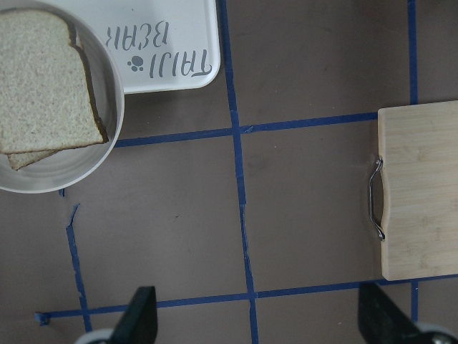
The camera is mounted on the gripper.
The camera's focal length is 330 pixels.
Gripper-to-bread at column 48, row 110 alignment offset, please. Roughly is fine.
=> Move the gripper 7 inches left and 4 inches up.
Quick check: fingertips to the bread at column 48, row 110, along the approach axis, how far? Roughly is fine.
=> Around 6 inches forward.
